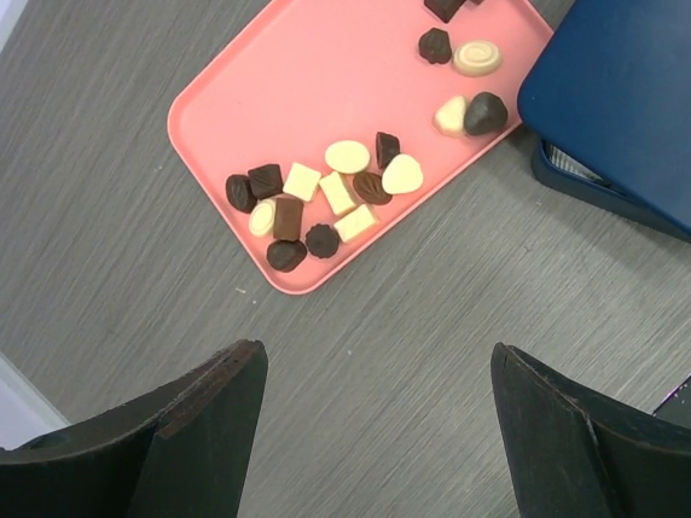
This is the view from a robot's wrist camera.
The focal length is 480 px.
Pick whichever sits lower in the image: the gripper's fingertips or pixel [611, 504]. Pixel [611, 504].
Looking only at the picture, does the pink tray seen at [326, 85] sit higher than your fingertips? Yes.
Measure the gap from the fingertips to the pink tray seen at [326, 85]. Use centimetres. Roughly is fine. About 33 centimetres.
